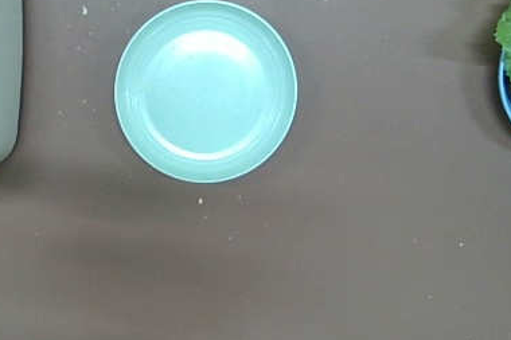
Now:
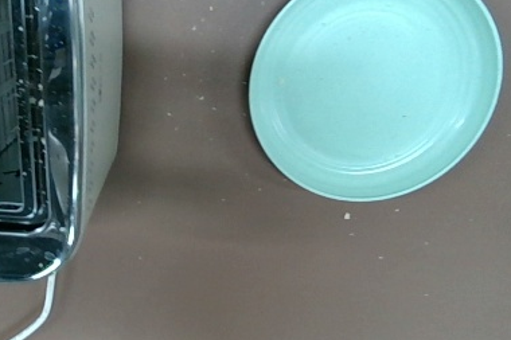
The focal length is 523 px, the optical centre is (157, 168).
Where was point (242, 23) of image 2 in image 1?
[113, 45]
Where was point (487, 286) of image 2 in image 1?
[318, 266]
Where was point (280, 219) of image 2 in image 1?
[148, 202]
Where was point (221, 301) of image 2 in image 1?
[103, 275]
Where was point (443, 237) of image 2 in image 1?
[277, 221]
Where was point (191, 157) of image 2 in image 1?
[77, 148]
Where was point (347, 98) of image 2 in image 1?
[192, 104]
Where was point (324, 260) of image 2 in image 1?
[185, 239]
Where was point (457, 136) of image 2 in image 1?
[274, 134]
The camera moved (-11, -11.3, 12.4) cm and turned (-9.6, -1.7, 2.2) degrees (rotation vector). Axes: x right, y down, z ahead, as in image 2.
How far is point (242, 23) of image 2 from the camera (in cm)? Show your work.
Same point in image 1: (113, 45)
Lens distortion: small
With the camera's turn undone = (113, 45) rotated by (9.6, 1.7, -2.2) degrees = (120, -50)
Disparity in x = 120 − 242 = -122 px
Pixels from centre = 120 − 157 = -37 px
Depth = (focal length × move right − pixels from centre × move ahead) / disparity = (523 × (-11) − (-37) × 12.4) / (-122) = (-5753 − (-458.8)) / (-122) = -5294.2 / (-122) = 43.4 cm
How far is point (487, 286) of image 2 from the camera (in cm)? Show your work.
Same point in image 1: (318, 266)
Lens distortion: small
With the camera's turn undone = (318, 266) rotated by (9.6, 1.7, -2.2) degrees = (334, 171)
Disparity in x = 334 − 487 = -153 px
Pixels from centre = 334 − 157 = 177 px
Depth = (focal length × move right − pixels from centre × move ahead) / disparity = (523 × (-11) − 177 × 12.4) / (-153) = (-5753 − 2194.8) / (-153) = -7947.8 / (-153) = 51.9 cm
